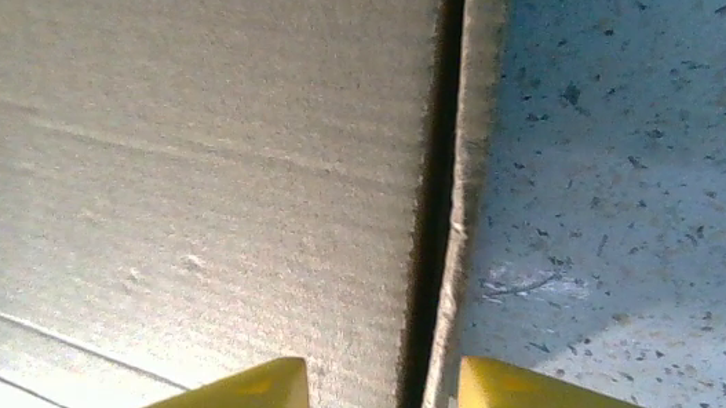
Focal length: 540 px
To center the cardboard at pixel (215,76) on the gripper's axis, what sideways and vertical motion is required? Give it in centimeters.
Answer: The gripper should go 4.3 cm left and 3.6 cm up.
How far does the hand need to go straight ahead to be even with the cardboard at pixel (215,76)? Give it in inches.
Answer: Around 2.7 in forward.
